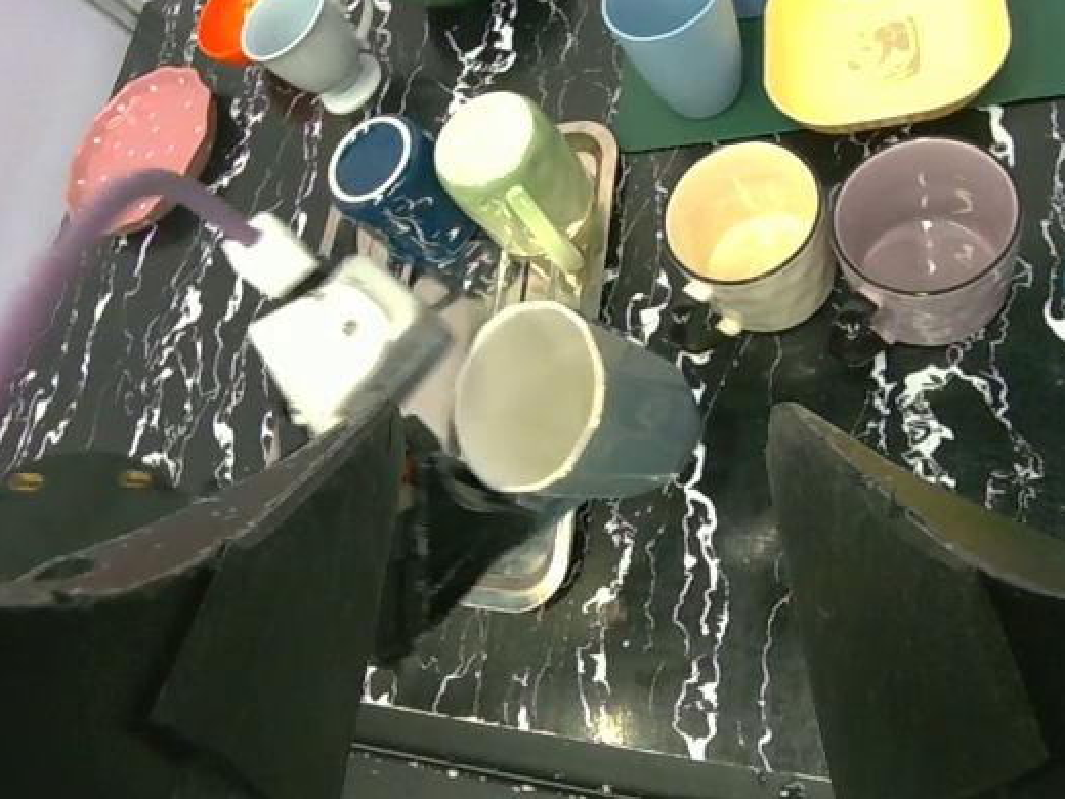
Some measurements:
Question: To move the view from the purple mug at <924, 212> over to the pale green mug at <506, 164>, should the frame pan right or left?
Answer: left

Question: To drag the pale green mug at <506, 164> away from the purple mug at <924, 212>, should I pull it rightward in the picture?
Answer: no

